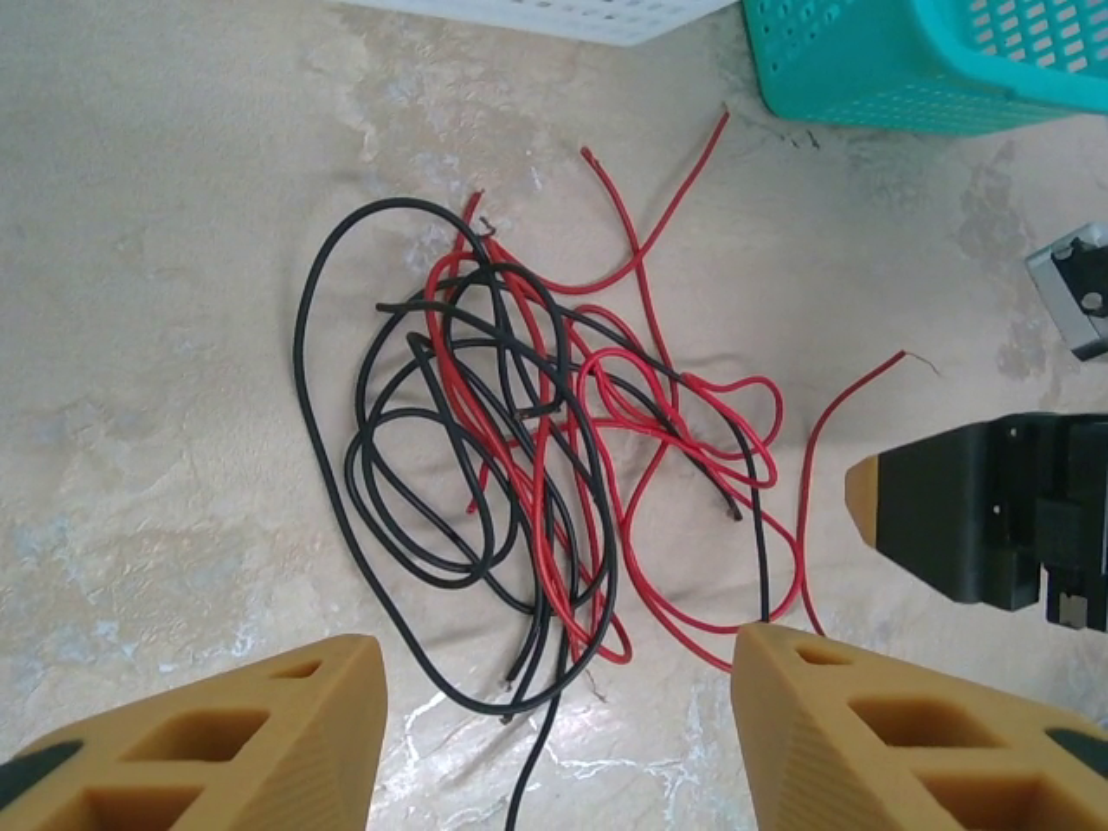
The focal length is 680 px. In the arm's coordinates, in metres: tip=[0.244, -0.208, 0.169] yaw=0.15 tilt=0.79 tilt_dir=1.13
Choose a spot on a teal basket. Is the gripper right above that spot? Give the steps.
Teal basket: pixel (966, 68)
Spot straight below the gripper: (329, 583)
Offset right in the picture ≈ 0.203 m
Offset up in the picture ≈ 0.193 m
Picture right, in the arm's axes = (cos(yaw), sin(yaw)) = (cos(0.15), sin(0.15)) = (0.989, 0.149)
Picture up, in the arm's axes = (-sin(yaw), cos(yaw)) = (-0.149, 0.989)
Move = offset right · picture right + offset up · picture up = 0.203 · (0.989, 0.149) + 0.193 · (-0.149, 0.989) = (0.172, 0.221) m
Goal = tip + move = (0.244, -0.208) + (0.172, 0.221) = (0.416, 0.013) m
Distance to move = √(0.172² + 0.221²) = 0.280 m
Lined up (within 0.02 m)? 0.280 ≥ 0.02, so no
